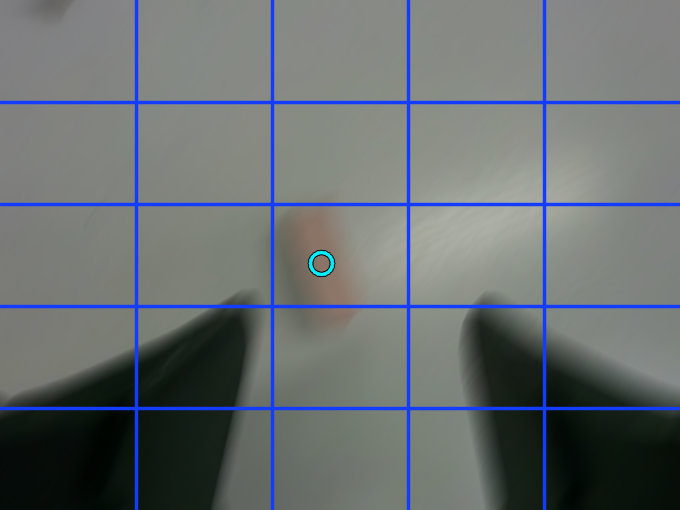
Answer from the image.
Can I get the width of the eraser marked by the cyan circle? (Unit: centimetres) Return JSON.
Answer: {"estimate_cm": 2.2}
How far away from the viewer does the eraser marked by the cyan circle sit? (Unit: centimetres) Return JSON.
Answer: {"estimate_cm": 24.9}
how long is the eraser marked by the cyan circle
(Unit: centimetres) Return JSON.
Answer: {"estimate_cm": 6.1}
